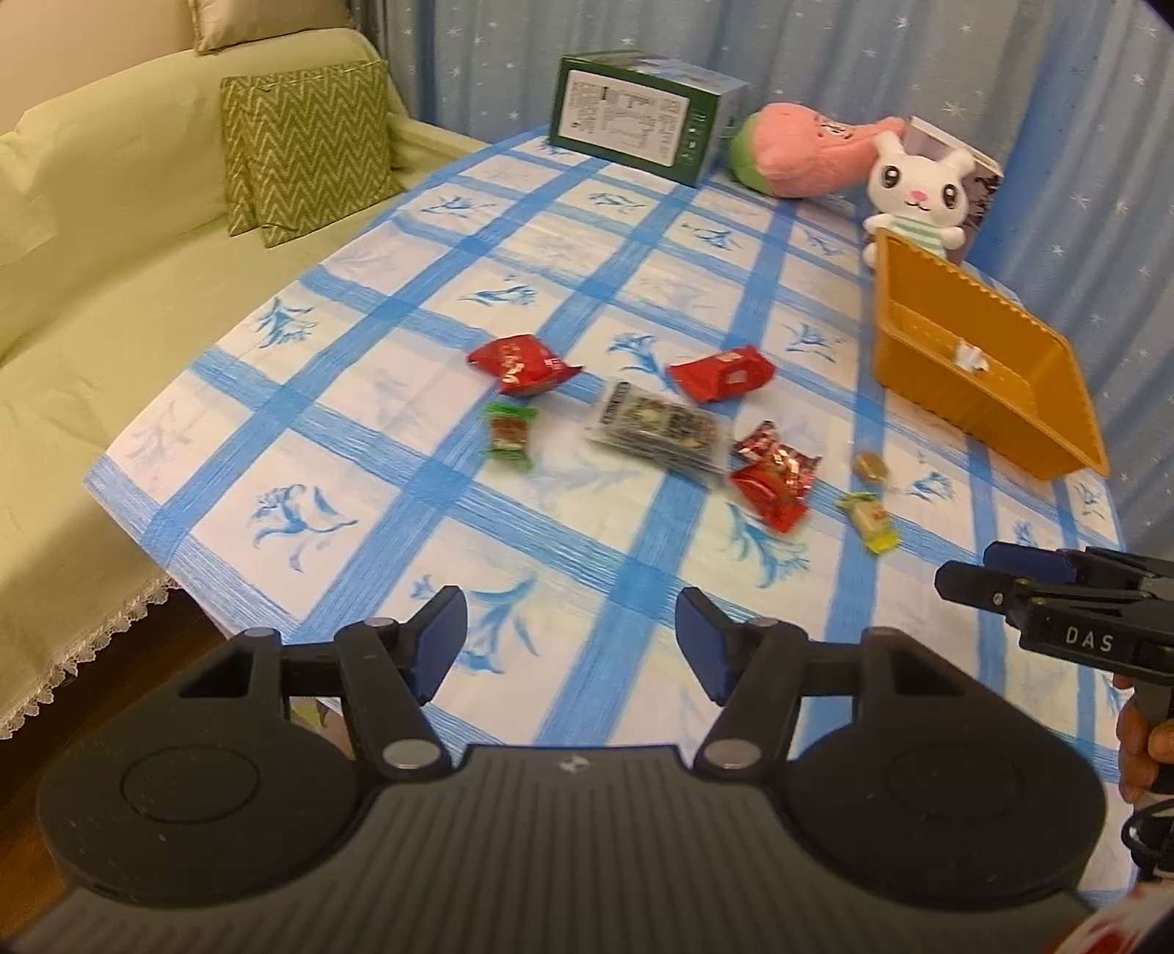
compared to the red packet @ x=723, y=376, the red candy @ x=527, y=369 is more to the left in this shot.
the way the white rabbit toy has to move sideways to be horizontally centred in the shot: left.
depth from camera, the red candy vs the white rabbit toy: closer
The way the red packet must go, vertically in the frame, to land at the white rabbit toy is up.
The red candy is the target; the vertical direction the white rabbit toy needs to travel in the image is down.
